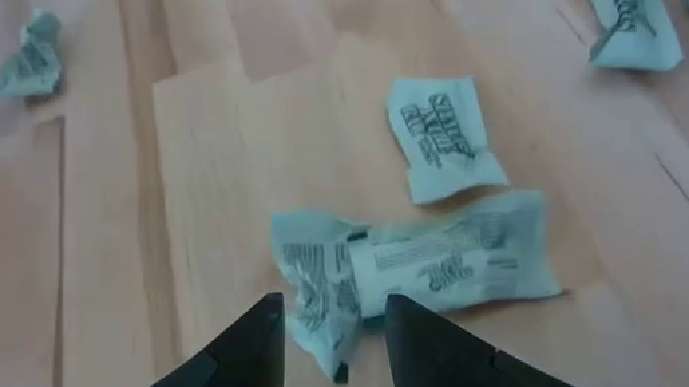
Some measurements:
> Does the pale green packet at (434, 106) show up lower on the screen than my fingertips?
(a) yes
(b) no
(b) no
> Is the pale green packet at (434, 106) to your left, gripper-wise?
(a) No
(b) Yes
(a) No
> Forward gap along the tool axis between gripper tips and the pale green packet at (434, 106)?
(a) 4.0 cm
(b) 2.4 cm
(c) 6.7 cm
(c) 6.7 cm
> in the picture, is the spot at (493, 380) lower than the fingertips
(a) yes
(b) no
(a) yes
